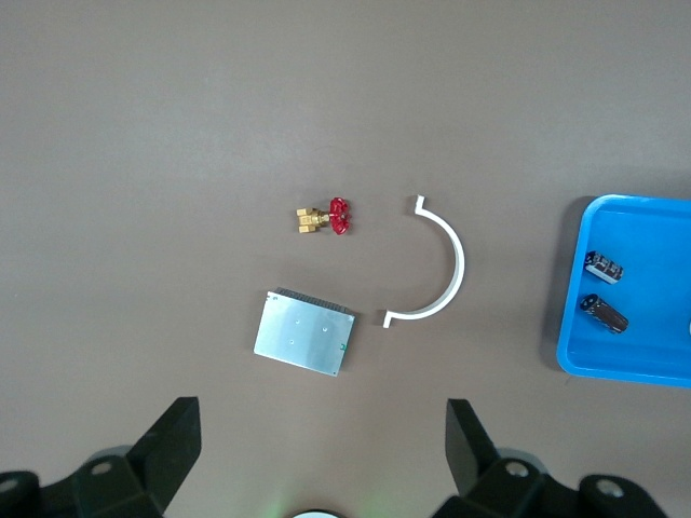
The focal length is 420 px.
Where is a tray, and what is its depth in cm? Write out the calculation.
Pixel: (639, 232)
Edges: (622, 380), (638, 196)
Span in pixels = sqrt((638 - 622)^2 + (380 - 196)^2) = 185 px
Real span: about 26.2 cm
Depth = focal length * real span / span in pixels = 420 * 26.2 / 185 = 59.5 cm
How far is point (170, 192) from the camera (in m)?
0.623
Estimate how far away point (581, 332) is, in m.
0.621
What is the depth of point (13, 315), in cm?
66.9
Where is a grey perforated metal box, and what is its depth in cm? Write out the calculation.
Pixel: (306, 329)
Edges: (262, 318), (347, 343)
Span in pixels = sqrt((347 - 262)^2 + (343 - 318)^2) = 89 px
Real span: about 12.9 cm
Depth = focal length * real span / span in pixels = 420 * 12.9 / 89 = 60.9 cm
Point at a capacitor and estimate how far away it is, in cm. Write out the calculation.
Pixel: (594, 304)
Edges: (585, 298), (623, 329)
Span in pixels = sqrt((623 - 585)^2 + (329 - 298)^2) = 49 px
Real span: about 6.8 cm
Depth = focal length * real span / span in pixels = 420 * 6.8 / 49 = 58.3 cm
